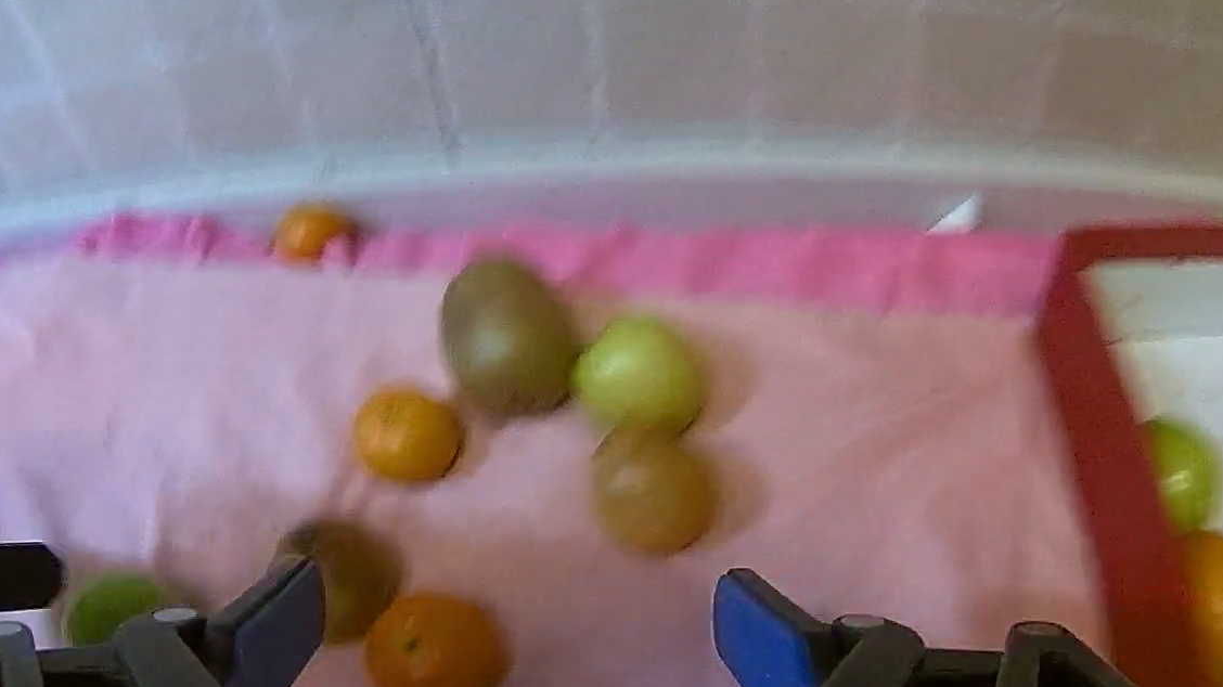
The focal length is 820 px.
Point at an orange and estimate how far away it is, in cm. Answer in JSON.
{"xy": [436, 653], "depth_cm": 24.1}
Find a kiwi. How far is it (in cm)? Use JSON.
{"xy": [347, 575], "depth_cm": 26.0}
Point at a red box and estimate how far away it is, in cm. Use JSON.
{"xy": [1095, 440], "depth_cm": 23.5}
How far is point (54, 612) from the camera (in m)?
0.29
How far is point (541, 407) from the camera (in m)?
0.31
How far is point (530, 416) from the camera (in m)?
0.32
